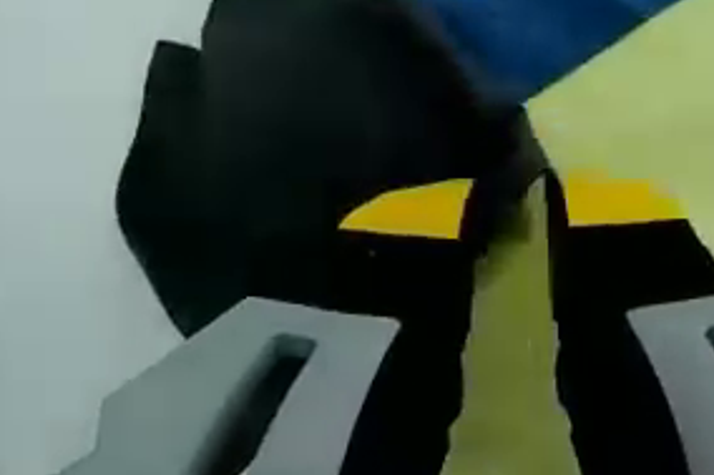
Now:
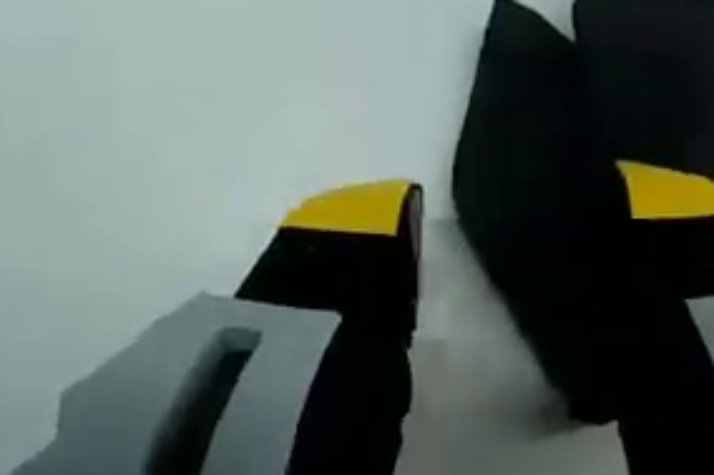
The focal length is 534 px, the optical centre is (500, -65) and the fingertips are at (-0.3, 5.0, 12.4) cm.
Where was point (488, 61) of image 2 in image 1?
[145, 107]
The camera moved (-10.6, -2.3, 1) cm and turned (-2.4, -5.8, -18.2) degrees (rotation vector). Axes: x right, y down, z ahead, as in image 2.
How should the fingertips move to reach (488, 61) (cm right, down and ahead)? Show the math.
Match in image 1: (145, 107)
Lens distortion: too large to triangulate
Depth ≈ 14.5 cm
Right of the camera = (x - centre x) * depth / focal length = (488 - 500) * 14.5 / 534 = -0.3 cm
Down from the camera = (y - centre y) * depth / focal length = (61 - (-65)) * 14.5 / 534 = 3.4 cm
From the fingertips = (right, down, depth) - fingertips = (-0.3, 3.4, 14.5) - (-0.3, 5.0, 12.4) = (0.0, -1.6, 2.1) cm
Would the fingertips close on that exact spot? no
